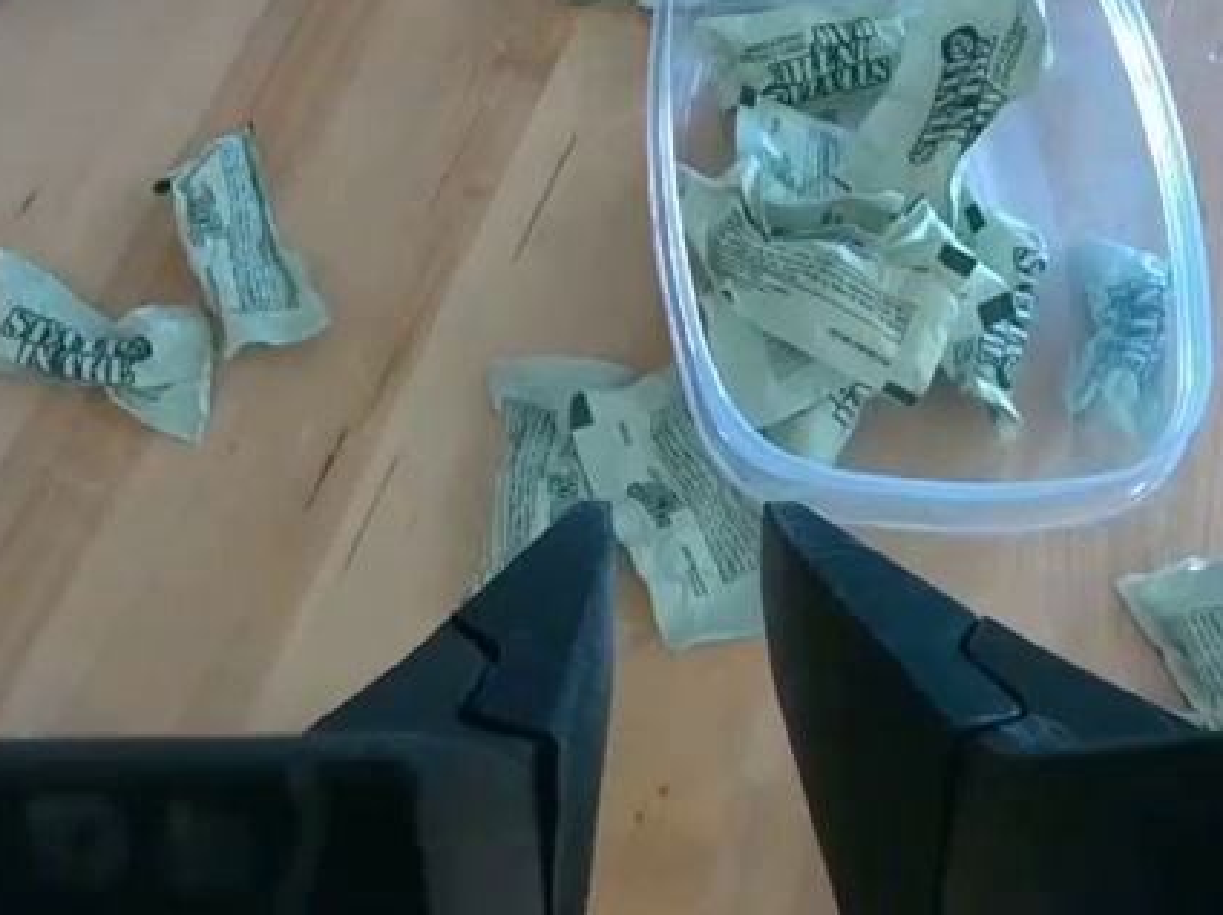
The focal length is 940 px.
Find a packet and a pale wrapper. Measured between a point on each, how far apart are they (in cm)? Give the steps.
Packet: pixel (686, 522), depth ~ 18.8 cm
Pale wrapper: pixel (38, 335), depth ~ 19.0 cm
Offset across the image ~ 13.7 cm
Depth offset = 19.0 - 18.8 = 0.2 cm
Total distance = sqrt(offset across the image**2 + depth offset**2) = sqrt(13.7**2 + 0.2**2) = 13.7 cm
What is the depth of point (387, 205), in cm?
21.7
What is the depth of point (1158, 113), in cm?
18.1
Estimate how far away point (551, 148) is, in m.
0.225
